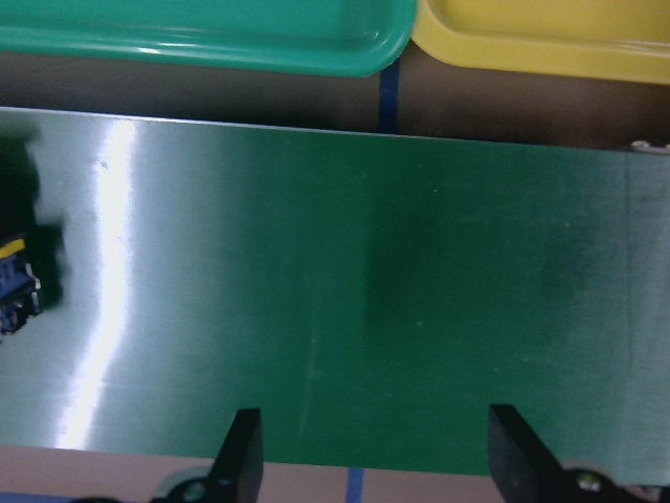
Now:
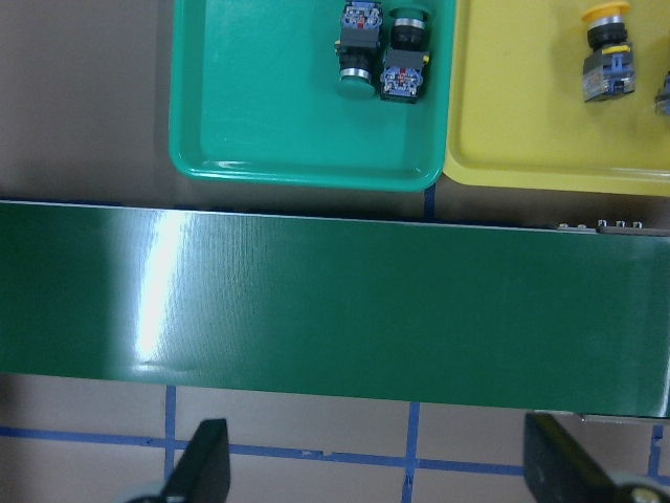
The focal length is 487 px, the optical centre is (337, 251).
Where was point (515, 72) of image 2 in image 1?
out of view
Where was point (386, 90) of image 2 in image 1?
out of view
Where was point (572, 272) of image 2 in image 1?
[648, 232]
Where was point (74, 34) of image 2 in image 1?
out of view
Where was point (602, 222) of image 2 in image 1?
out of view
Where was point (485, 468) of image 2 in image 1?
out of view
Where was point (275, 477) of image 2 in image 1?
out of view
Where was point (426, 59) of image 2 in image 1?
out of view
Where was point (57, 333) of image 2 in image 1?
out of view
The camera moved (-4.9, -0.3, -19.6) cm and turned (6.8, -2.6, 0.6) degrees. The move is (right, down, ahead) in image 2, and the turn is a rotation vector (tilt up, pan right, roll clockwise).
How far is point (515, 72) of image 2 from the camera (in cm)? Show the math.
Match in image 1: out of view, so can't triangulate
Estimated depth ≈ 45.3 cm
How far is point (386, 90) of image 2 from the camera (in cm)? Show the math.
Match in image 1: out of view, so can't triangulate
Estimated depth ≈ 42.7 cm
